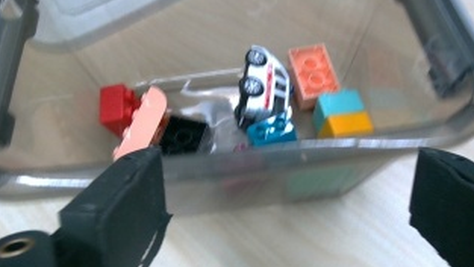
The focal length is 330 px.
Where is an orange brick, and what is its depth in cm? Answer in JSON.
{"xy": [314, 73], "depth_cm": 27.5}
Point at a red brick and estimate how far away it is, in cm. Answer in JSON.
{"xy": [118, 105], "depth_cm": 25.1}
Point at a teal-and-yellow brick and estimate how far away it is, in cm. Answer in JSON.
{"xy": [344, 119], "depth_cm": 24.7}
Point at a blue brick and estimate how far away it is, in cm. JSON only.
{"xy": [271, 132], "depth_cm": 23.8}
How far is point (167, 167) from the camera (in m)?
0.125
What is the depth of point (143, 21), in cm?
33.3
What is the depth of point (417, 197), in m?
0.094
